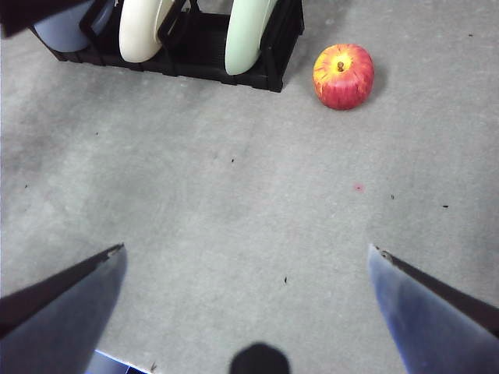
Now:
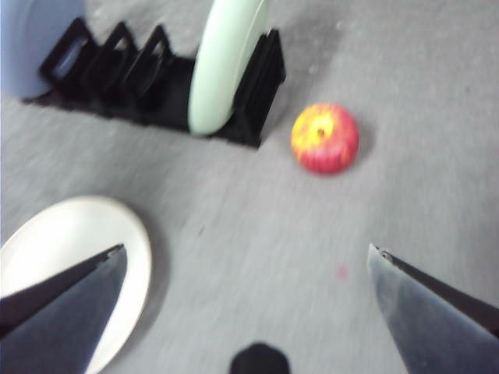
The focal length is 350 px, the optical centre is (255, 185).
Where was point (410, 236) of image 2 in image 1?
[419, 157]
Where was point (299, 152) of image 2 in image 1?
[320, 85]
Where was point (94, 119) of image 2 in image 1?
[128, 71]
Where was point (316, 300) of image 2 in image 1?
[335, 212]
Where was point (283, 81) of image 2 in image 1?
[301, 33]
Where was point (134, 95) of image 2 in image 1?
[168, 43]
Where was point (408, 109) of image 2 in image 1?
[417, 52]
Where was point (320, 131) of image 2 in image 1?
[339, 64]
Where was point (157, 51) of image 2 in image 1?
[186, 7]
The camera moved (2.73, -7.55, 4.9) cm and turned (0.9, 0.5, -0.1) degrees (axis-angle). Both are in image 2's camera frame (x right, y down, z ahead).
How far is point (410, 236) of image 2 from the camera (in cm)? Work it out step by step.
Same point in image 1: (419, 157)
Lens distortion: small
Corrected for the turn = (419, 157) rotated by (-0.9, -0.5, 0.1) degrees = (415, 163)
Disparity in y = 163 - 236 = -73 px
Pixels from centre = 163 - 185 = -22 px
Depth = (focal length * move down - pixels from centre * move ahead) / disparity = (350 * (-7.55) - (-22) * 4.9) / (-73) = (-2642.5 - (-107.8)) / (-73) = -2534.7 / (-73) = 34.7 cm
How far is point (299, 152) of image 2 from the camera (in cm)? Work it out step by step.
Same point in image 1: (320, 85)
Lens distortion: small
Corrected for the turn = (320, 85) rotated by (-0.9, -0.5, 0.1) degrees = (317, 91)
Disparity in y = 91 - 152 = -61 px
Pixels from centre = 91 - 185 = -94 px
Depth = (focal length * move down - pixels from centre * move ahead) / disparity = (350 * (-7.55) - (-94) * 4.9) / (-61) = (-2642.5 - (-460.6)) / (-61) = -2181.9 / (-61) = 35.8 cm
